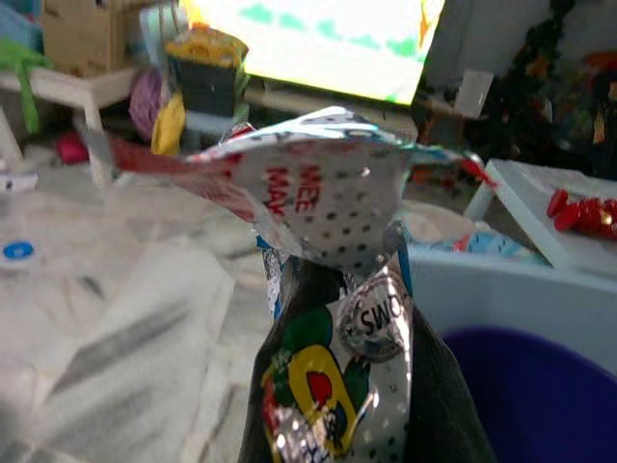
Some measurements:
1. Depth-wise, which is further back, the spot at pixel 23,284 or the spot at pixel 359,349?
the spot at pixel 23,284
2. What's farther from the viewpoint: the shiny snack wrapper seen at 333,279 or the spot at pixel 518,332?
the spot at pixel 518,332
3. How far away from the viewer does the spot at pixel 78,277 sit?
about 116.0 cm
